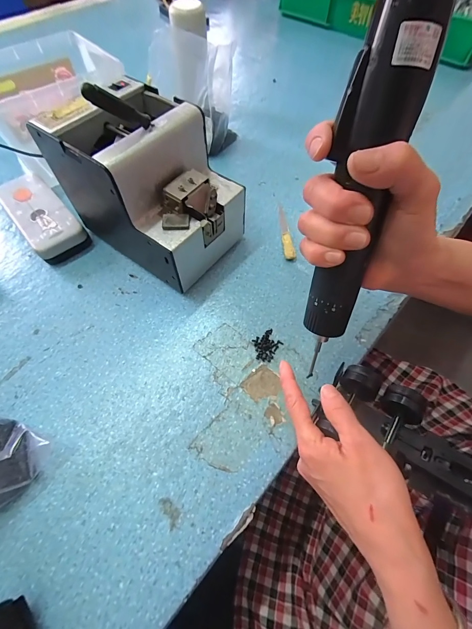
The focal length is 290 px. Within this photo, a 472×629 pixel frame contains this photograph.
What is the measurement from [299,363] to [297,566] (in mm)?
284

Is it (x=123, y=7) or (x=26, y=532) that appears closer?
(x=26, y=532)

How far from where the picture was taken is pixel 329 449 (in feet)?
0.714

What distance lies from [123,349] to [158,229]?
137 millimetres

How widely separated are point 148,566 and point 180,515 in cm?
4.0

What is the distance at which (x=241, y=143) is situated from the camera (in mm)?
507

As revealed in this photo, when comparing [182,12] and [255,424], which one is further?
[182,12]

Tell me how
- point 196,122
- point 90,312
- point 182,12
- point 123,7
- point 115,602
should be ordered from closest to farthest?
point 115,602, point 196,122, point 90,312, point 182,12, point 123,7

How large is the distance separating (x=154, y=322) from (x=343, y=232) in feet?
0.770

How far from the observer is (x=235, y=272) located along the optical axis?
373 millimetres

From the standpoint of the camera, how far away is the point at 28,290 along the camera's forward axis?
356 mm

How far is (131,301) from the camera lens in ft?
1.147

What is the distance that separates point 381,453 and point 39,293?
398 mm

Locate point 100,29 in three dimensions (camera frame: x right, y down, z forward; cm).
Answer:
(-37.9, -79.6, 80.3)

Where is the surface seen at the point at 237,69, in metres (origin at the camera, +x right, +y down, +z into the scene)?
(0.004, -0.545, 0.640)

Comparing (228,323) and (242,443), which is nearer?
(242,443)

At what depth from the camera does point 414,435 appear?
245 mm

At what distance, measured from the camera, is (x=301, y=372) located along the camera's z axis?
307mm

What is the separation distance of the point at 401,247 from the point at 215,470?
236 mm

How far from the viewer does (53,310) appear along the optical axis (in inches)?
13.49

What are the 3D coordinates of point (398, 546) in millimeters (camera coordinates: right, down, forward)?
(99, 141, 175)

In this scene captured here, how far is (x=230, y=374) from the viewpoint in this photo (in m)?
0.306

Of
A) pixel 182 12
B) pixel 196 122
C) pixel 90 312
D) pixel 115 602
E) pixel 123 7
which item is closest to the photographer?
pixel 115 602
